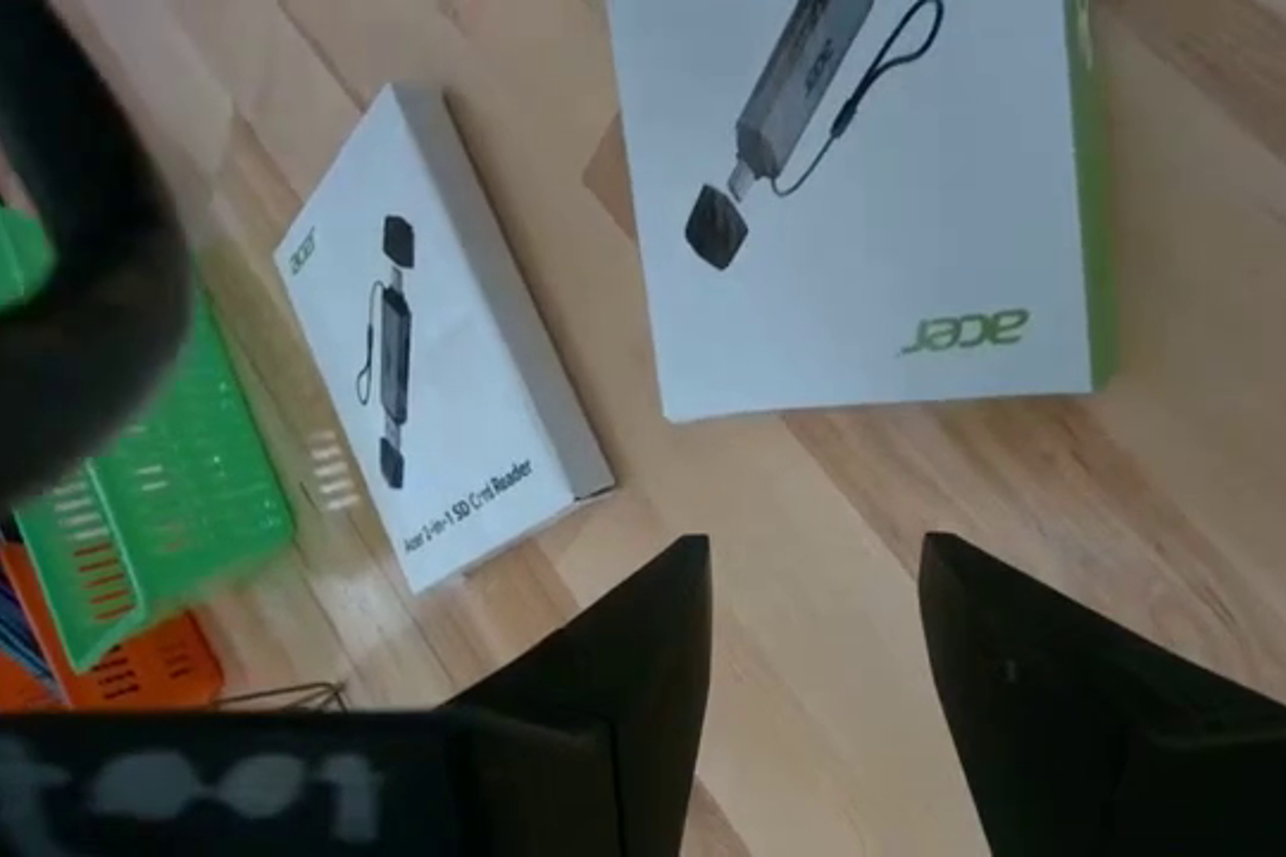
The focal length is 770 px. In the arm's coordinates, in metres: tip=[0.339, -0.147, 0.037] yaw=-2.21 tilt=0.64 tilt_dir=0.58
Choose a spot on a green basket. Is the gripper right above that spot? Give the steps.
Green basket: pixel (163, 520)
Going straight down, the gripper lands at: (940, 510)
Offset right in the image ≈ -0.252 m
Offset up in the image ≈ -0.029 m
Image right, in the arm's axes = (cos(yaw), sin(yaw)) = (cos(-2.21), sin(-2.21)) = (-0.597, -0.803)
Image up, in the arm's axes = (-sin(yaw), cos(yaw)) = (0.803, -0.597)
Move = offset right × image right + offset up × image up = -0.252 × (-0.597, -0.803) + (-0.029) × (0.803, -0.597) = (0.127, 0.220) m
Target = tip + move = (0.339, -0.147) + (0.127, 0.220) = (0.466, 0.073) m
Length of the move = √(0.127² + 0.220²) = 0.254 m
Lined up (within 0.02 m)? 0.254 ≥ 0.02, so no
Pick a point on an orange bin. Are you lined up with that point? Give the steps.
Orange bin: pixel (158, 670)
Going straight down, the gripper lands at: (940, 510)
Offset right in the image ≈ -0.363 m
Offset up in the image ≈ -0.122 m
Image right, in the arm's axes = (cos(yaw), sin(yaw)) = (cos(-2.21), sin(-2.21)) = (-0.597, -0.803)
Image up, in the arm's axes = (-sin(yaw), cos(yaw)) = (0.803, -0.597)
Move = offset right × image right + offset up × image up = -0.363 × (-0.597, -0.803) + (-0.122) × (0.803, -0.597) = (0.119, 0.364) m
Target = tip + move = (0.339, -0.147) + (0.119, 0.364) = (0.458, 0.217) m
Length of the move = √(0.119² + 0.364²) = 0.383 m
Lined up (within 0.02 m)? 0.383 ≥ 0.02, so no
